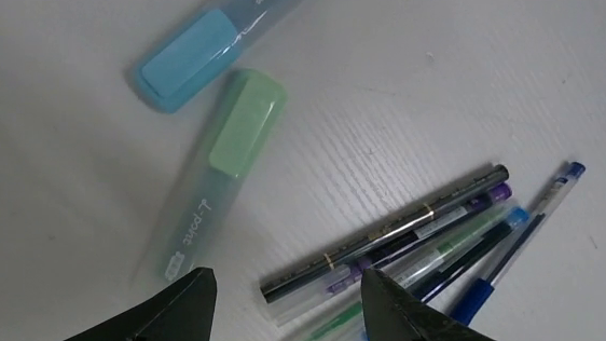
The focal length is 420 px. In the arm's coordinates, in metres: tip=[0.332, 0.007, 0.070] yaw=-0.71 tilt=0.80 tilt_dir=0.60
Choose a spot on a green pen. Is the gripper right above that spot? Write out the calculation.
Green pen: at (234, 139)
Going straight down, the gripper lands at: (261, 251)
Gap right in the image ≈ -0.012 m
Gap up in the image ≈ 0.052 m
Image right, in the arm's axes = (cos(yaw), sin(yaw)) = (cos(-0.71), sin(-0.71)) = (0.758, -0.652)
Image up, in the arm's axes = (-sin(yaw), cos(yaw)) = (0.652, 0.758)
Move = gap right × image right + gap up × image up = -0.012 × (0.758, -0.652) + 0.052 × (0.652, 0.758) = (0.025, 0.047) m
Target = tip + move = (0.332, 0.007) + (0.025, 0.047) = (0.357, 0.054) m
Length of the move = √(0.025² + 0.047²) = 0.053 m
Lined up (within 0.02 m)? 0.053 ≥ 0.02, so no
